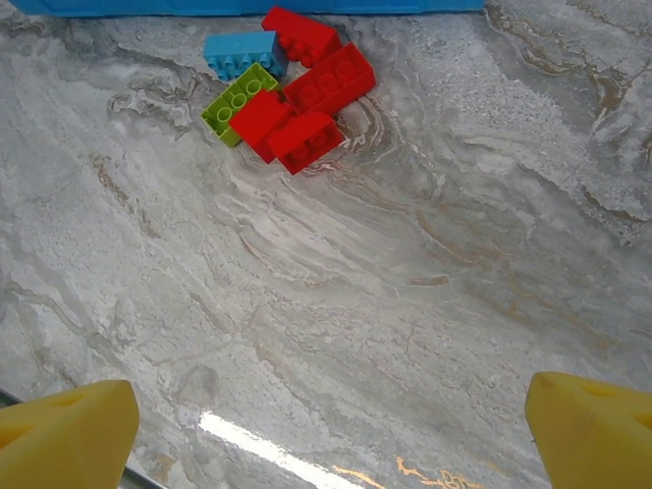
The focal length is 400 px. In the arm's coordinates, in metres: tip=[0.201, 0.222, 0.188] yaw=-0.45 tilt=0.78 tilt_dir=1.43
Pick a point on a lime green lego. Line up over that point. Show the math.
Lime green lego: at (255, 78)
Spot straight below the gripper: (410, 374)
Offset right in the image ≈ -0.106 m
Offset up in the image ≈ 0.232 m
Image right, in the arm's axes = (cos(yaw), sin(yaw)) = (cos(-0.45), sin(-0.45)) = (0.900, -0.435)
Image up, in the arm's axes = (-sin(yaw), cos(yaw)) = (0.435, 0.900)
Move = offset right × image right + offset up × image up = -0.106 × (0.900, -0.435) + 0.232 × (0.435, 0.900) = (0.006, 0.255) m
Target = tip + move = (0.201, 0.222) + (0.006, 0.255) = (0.207, 0.477) m
Distance to move = √(0.006² + 0.255²) = 0.255 m
Lined up already (within 0.02 m)? 0.255 ≥ 0.02, so no
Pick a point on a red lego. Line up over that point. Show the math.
Red lego: at (307, 40)
Spot straight below the gripper: (410, 374)
Offset right in the image ≈ -0.054 m
Offset up in the image ≈ 0.241 m
Image right, in the arm's axes = (cos(yaw), sin(yaw)) = (cos(-0.45), sin(-0.45)) = (0.900, -0.435)
Image up, in the arm's axes = (-sin(yaw), cos(yaw)) = (0.435, 0.900)
Move = offset right × image right + offset up × image up = -0.054 × (0.900, -0.435) + 0.241 × (0.435, 0.900) = (0.056, 0.240) m
Target = tip + move = (0.201, 0.222) + (0.056, 0.240) = (0.257, 0.462) m
Distance to move = √(0.056² + 0.240²) = 0.246 m
Lined up already (within 0.02 m)? 0.246 ≥ 0.02, so no
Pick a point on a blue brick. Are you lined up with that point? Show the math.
Blue brick: at (229, 53)
Spot straight below the gripper: (410, 374)
Offset right in the image ≈ -0.119 m
Offset up in the image ≈ 0.247 m
Image right, in the arm's axes = (cos(yaw), sin(yaw)) = (cos(-0.45), sin(-0.45)) = (0.900, -0.435)
Image up, in the arm's axes = (-sin(yaw), cos(yaw)) = (0.435, 0.900)
Move = offset right × image right + offset up × image up = -0.119 × (0.900, -0.435) + 0.247 × (0.435, 0.900) = (0.000, 0.274) m
Target = tip + move = (0.201, 0.222) + (0.000, 0.274) = (0.201, 0.496) m
Distance to move = √(0.000² + 0.274²) = 0.274 m
Lined up (within 0.02 m)? 0.274 ≥ 0.02, so no
